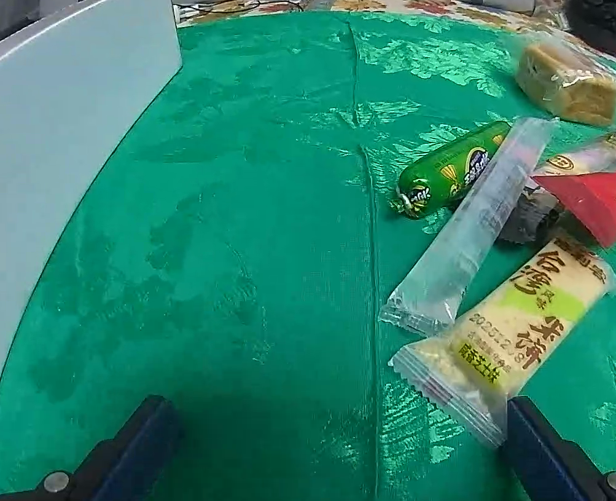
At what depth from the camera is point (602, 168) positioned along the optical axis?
0.168 metres

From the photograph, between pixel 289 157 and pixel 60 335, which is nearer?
pixel 60 335

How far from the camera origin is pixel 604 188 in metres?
0.123

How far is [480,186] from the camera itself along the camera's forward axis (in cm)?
14.6

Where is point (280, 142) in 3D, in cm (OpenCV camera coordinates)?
(-1.6, -6.2, 21.0)

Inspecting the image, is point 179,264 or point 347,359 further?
point 179,264

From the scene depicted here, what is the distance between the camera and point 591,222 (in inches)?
4.43

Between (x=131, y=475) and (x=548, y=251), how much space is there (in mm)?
156

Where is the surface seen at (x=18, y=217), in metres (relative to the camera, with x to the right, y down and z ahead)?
(-0.135, -0.020, 0.139)

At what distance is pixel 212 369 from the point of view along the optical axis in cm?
11.9

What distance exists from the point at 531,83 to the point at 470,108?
0.241 ft

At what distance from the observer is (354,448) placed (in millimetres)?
99

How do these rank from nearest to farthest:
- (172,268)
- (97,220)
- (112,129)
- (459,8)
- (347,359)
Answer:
1. (347,359)
2. (172,268)
3. (97,220)
4. (112,129)
5. (459,8)

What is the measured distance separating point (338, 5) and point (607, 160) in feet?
2.721

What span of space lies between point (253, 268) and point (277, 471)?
0.253 feet

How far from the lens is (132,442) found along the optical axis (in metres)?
0.079

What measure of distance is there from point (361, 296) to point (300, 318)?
23mm

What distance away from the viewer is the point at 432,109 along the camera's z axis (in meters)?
0.234

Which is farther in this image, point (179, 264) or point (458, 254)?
point (179, 264)

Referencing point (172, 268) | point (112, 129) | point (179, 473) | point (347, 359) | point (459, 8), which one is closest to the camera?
point (179, 473)

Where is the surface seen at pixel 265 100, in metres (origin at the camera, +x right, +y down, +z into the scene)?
(-0.031, -0.105, 0.251)

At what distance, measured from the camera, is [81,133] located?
0.187 metres

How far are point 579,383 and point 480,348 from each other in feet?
0.151
